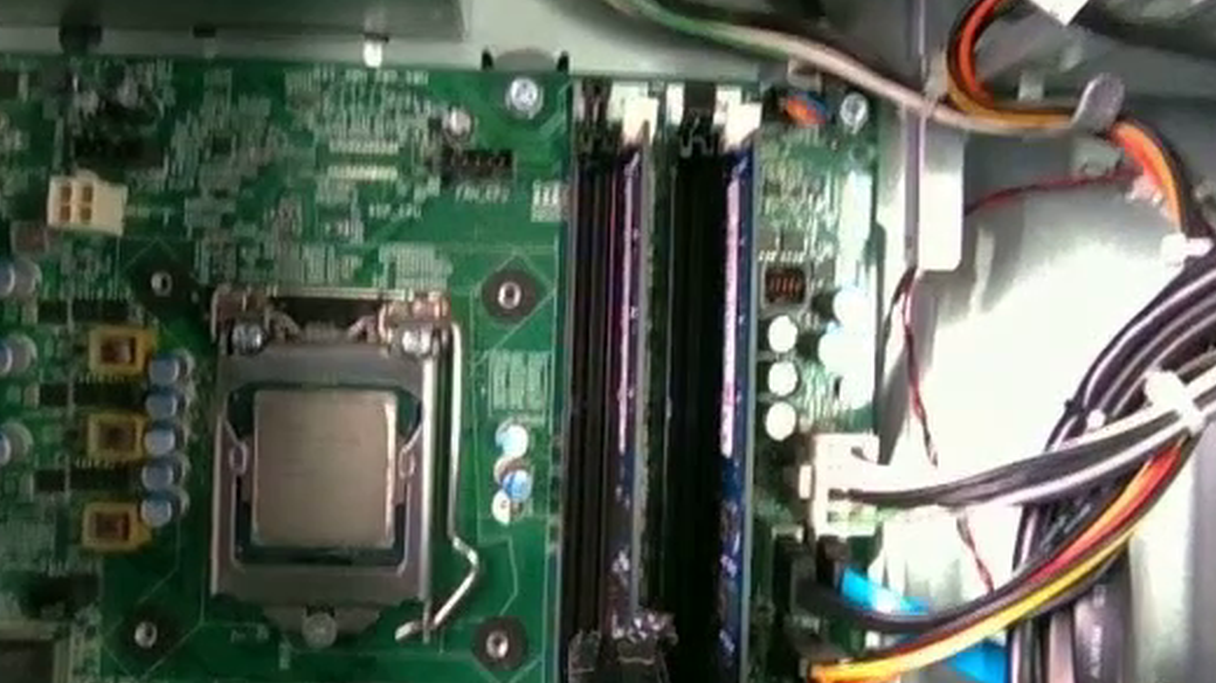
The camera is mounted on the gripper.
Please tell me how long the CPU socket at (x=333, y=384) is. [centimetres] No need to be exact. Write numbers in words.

seven centimetres

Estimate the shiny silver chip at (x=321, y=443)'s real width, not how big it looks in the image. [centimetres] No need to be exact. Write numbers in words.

three centimetres

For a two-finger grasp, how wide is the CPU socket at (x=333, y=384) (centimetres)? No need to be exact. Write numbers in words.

five centimetres

